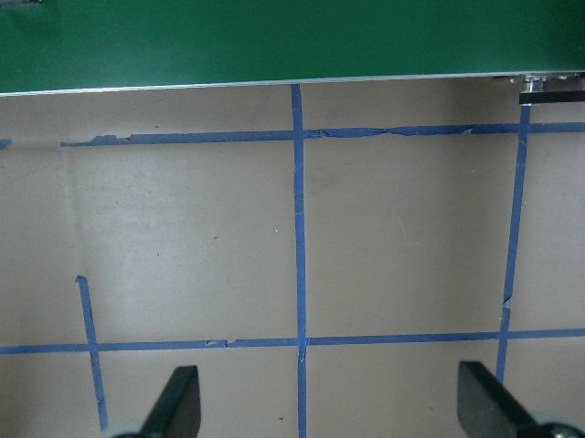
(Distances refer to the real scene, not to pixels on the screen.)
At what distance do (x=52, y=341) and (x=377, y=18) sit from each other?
0.492 m

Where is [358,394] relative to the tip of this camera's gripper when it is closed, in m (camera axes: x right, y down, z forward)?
(0.067, 0.157, 0.358)

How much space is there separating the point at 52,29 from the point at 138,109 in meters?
0.104

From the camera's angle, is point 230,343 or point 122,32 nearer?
point 122,32

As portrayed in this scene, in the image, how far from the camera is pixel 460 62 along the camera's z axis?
36.2 cm

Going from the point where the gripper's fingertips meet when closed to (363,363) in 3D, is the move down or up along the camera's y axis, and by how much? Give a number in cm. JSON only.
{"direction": "down", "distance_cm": 11.6}

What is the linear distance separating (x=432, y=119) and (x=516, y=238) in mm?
166

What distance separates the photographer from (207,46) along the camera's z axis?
35.9 centimetres

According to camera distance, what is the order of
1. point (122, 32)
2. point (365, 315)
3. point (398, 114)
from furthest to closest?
point (365, 315) → point (398, 114) → point (122, 32)

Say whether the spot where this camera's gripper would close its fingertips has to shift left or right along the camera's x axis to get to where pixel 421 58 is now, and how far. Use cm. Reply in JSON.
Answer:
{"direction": "right", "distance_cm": 9.7}

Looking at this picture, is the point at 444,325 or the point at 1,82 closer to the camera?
the point at 1,82

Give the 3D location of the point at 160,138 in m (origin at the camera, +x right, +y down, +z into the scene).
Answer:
(-0.140, -0.085, 0.445)

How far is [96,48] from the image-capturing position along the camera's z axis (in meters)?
0.359

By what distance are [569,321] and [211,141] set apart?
461mm

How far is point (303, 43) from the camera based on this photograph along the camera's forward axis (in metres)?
0.359

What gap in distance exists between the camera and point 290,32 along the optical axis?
1.174ft

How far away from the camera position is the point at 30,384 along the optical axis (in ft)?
1.673

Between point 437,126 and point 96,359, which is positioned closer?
point 437,126

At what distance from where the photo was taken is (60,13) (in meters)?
0.354

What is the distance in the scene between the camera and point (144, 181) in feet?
1.494

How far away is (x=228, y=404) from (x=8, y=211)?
335mm

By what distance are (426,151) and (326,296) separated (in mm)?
195

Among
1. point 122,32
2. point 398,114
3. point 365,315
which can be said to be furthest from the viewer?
point 365,315

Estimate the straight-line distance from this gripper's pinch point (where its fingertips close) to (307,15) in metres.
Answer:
0.301

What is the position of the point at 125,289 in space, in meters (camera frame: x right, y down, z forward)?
(-0.192, 0.081, 0.484)

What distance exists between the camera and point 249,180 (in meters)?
0.457

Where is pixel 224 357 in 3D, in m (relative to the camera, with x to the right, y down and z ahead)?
(-0.083, 0.164, 0.505)
